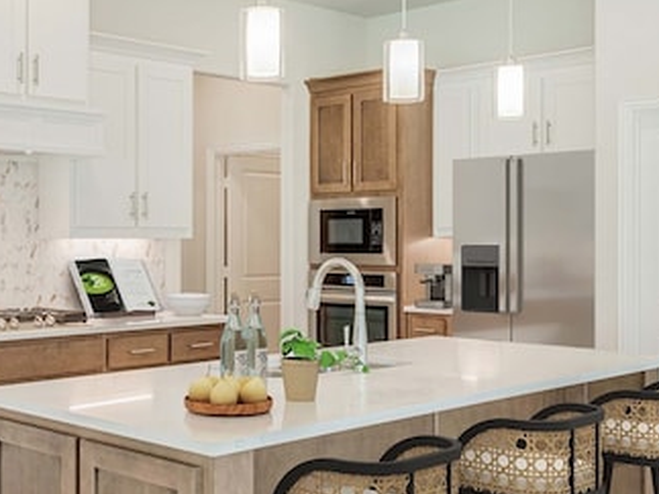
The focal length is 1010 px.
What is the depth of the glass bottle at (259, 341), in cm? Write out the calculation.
Endpoints: (253, 295), (261, 378)
True size ≈ 24.3 cm
Size in pixels = √((261 - 253)² + (378 - 295)²) = 83 px
Depth = focal length × true size / size in pixels = 1010 × 24.3 / 83 = 295.7 cm
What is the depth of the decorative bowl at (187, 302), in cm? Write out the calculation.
Endpoints: (164, 304), (209, 304)
True size ≈ 25.0 cm
Size in pixels = 209 - 164 = 45 px
Depth = focal length × true size / size in pixels = 1010 × 25.0 / 45 = 561.1 cm
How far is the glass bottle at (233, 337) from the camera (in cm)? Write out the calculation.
Endpoints: (238, 298), (229, 377)
True size ≈ 23.0 cm
Size in pixels = √((238 - 229)² + (377 - 298)²) = 80 px
Depth = focal length × true size / size in pixels = 1010 × 23.0 / 80 = 290.4 cm
